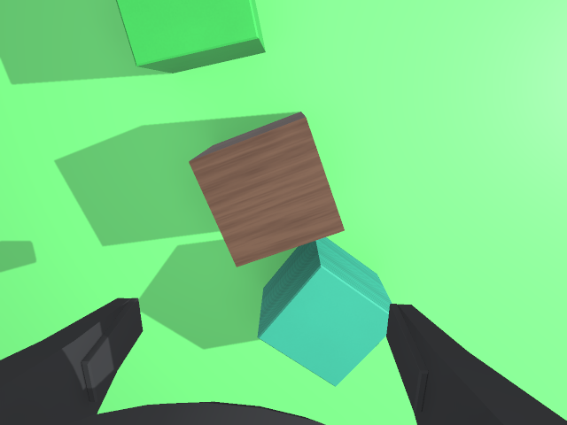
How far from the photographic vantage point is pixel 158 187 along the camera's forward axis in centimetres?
22.9

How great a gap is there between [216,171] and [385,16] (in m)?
0.13

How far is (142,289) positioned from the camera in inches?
9.90

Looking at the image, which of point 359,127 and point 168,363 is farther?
point 168,363

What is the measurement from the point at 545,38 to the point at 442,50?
0.06m

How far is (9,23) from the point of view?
0.20 metres

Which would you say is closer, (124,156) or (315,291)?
(315,291)

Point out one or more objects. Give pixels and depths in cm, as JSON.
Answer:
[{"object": "cube", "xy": [324, 310], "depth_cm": 19.2}, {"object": "block", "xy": [267, 189], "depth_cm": 17.0}]

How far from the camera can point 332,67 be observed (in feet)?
0.68

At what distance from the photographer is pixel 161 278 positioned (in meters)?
0.25

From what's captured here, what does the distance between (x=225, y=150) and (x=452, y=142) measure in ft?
0.46

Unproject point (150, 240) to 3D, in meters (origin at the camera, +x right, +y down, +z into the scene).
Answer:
(-0.088, 0.018, 0.240)

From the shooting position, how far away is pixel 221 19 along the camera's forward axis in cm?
15.0

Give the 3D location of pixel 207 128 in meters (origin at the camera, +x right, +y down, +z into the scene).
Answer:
(-0.045, -0.050, 0.217)

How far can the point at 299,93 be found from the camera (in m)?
0.21

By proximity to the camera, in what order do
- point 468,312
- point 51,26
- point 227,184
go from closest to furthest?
point 227,184 < point 51,26 < point 468,312

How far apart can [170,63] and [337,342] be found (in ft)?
0.54

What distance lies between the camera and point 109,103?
0.700ft
